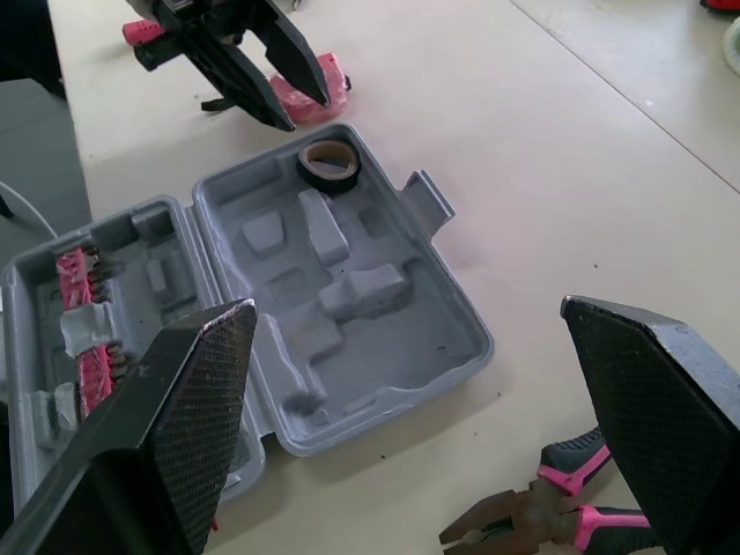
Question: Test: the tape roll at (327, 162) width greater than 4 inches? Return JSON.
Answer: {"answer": false}

